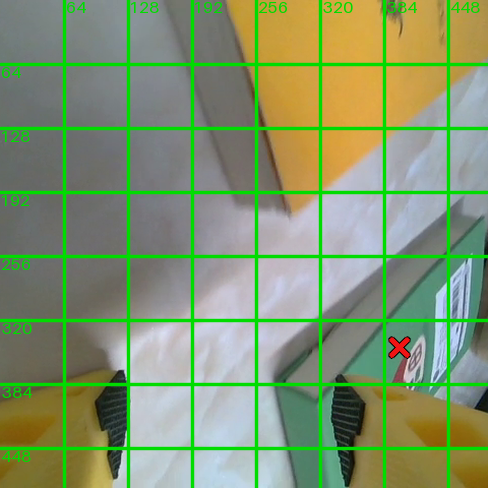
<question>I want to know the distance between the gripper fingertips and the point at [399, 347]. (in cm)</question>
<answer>10.0 cm</answer>
